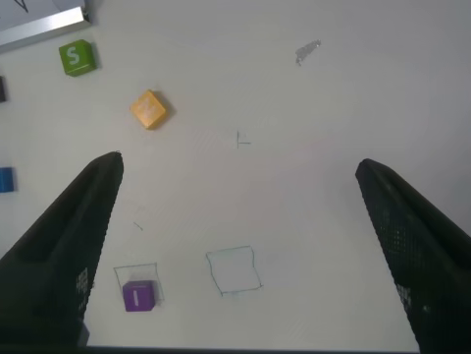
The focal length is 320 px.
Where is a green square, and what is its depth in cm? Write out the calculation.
Location: (76, 52)
Endpoints: (62, 63), (92, 53)
Size in pixels = √((92 - 62)² + (63 - 53)²) = 32 px
Physical size ≈ 3.3 cm
Depth = focal length × physical size / size in pixels = 320 × 3.3 / 32 = 33.0 cm
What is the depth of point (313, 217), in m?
0.321
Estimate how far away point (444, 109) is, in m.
0.291
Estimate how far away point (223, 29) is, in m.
0.320
